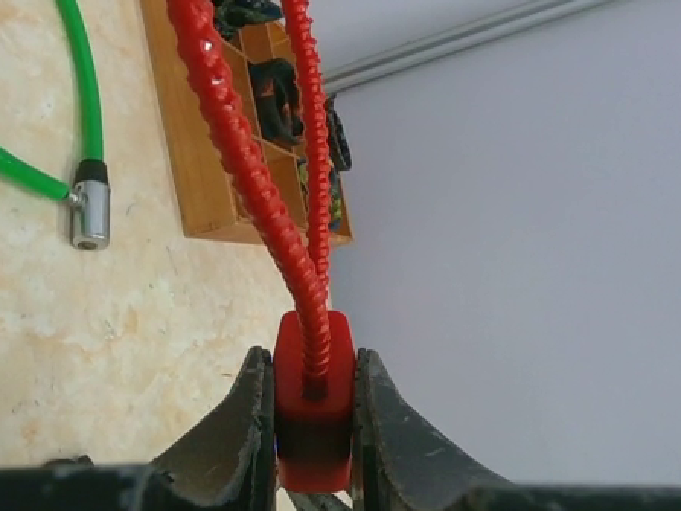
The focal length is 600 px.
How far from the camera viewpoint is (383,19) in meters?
0.828

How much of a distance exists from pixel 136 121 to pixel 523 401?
0.571 m

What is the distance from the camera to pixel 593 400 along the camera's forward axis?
0.732 meters

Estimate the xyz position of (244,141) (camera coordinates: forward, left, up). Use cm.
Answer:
(8.7, 1.4, 1.6)

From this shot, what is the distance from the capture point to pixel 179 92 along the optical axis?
494mm

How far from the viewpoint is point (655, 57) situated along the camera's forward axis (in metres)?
0.793

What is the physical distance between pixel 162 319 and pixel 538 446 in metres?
0.525

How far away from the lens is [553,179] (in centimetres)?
80.3

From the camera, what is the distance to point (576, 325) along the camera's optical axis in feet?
2.483

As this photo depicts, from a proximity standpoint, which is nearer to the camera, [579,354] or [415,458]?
[415,458]

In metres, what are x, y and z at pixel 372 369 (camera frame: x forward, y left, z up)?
(0.126, -0.007, -0.024)

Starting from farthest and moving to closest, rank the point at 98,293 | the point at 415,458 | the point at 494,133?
the point at 494,133
the point at 98,293
the point at 415,458

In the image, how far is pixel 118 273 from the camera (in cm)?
39.6

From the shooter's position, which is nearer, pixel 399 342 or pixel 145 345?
pixel 145 345

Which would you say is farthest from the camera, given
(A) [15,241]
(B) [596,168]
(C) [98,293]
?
(B) [596,168]

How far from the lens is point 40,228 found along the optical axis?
0.340 m

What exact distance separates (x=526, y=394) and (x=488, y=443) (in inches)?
3.13

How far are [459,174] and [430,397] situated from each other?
31.0 cm

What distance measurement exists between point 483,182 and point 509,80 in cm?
15.0

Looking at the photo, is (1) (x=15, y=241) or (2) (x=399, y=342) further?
(2) (x=399, y=342)

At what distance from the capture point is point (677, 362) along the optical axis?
2.339ft

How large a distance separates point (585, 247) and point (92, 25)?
0.620m

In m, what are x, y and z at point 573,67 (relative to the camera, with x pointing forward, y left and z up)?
(0.825, -0.314, 0.252)
